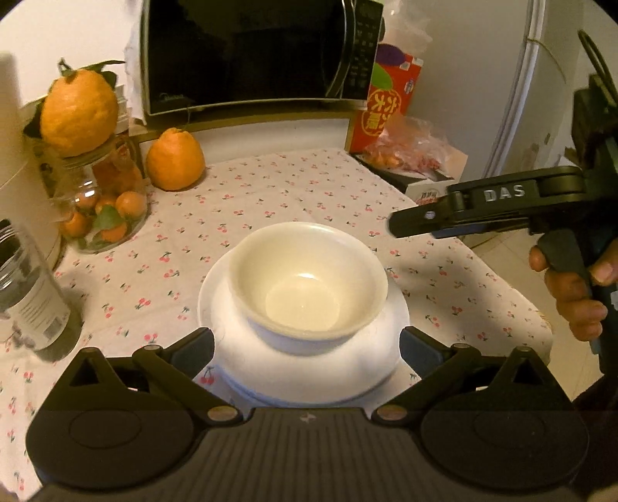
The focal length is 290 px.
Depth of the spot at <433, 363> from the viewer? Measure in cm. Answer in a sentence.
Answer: Seen from the camera, the spot at <433, 363> lies at a depth of 9.9 centimeters.
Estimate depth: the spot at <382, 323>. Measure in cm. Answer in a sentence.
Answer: From the viewpoint of this photo, the spot at <382, 323> is 24.6 centimeters away.
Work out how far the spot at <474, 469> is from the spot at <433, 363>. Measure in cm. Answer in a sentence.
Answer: The Euclidean distance from the spot at <474, 469> to the spot at <433, 363> measures 6.5 centimeters.
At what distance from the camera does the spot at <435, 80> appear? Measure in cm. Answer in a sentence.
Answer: The spot at <435, 80> has a depth from the camera of 70.4 centimeters.
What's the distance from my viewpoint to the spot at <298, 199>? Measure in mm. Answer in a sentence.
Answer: The spot at <298, 199> sits 437 millimeters from the camera.
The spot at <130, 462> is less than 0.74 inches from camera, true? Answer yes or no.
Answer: No.
